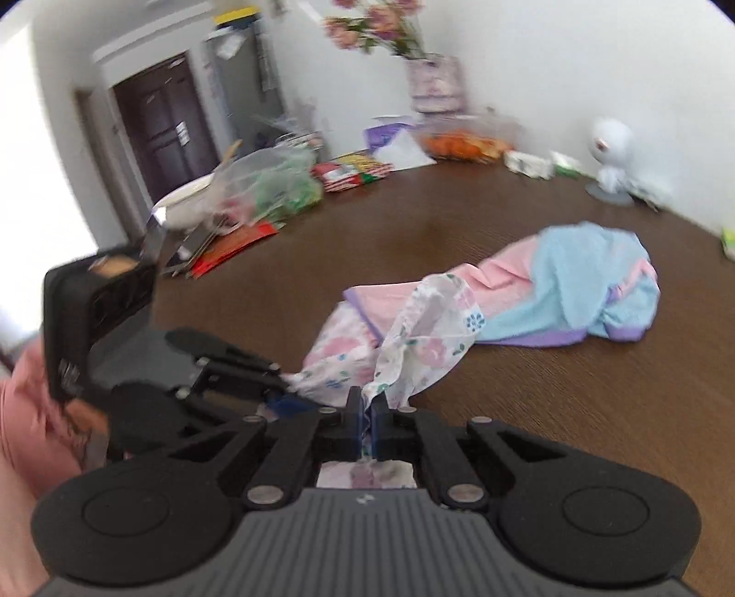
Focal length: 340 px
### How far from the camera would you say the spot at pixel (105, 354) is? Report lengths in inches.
Approximately 6.0 in.

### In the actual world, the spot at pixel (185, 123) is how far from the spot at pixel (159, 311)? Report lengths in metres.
Best guess: 4.338 m.

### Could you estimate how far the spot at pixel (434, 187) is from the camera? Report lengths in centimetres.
About 55.7 cm from the camera.

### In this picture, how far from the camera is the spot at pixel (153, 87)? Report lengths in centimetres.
Roughly 288.5 cm from the viewpoint.

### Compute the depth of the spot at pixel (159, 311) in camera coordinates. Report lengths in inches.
Estimated at 16.5 in.

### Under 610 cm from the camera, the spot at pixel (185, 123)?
yes

